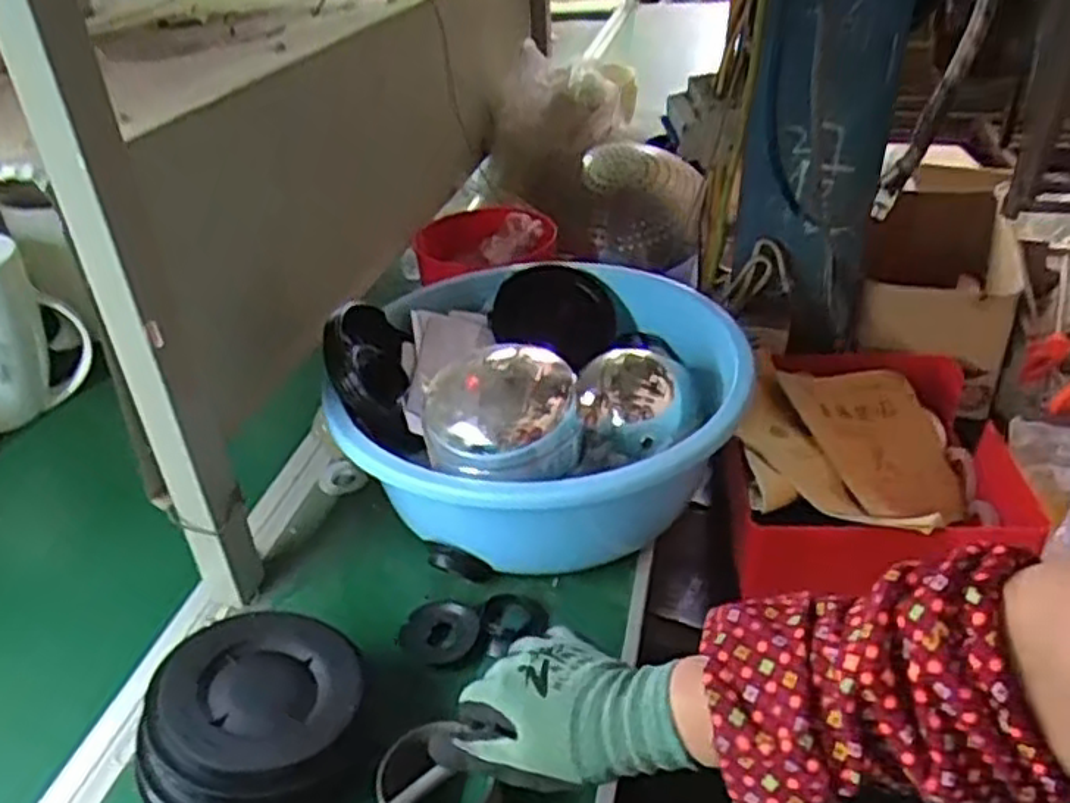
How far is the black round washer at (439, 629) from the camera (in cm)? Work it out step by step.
Edges: (397, 635), (480, 635)
True size ≈ 6.8 cm
Size in pixels = 480 − 397 = 83 px
Focal length ≈ 860 px
Depth = focal length × true size ÷ size in pixels = 860 × 6.8 ÷ 83 = 70.5 cm
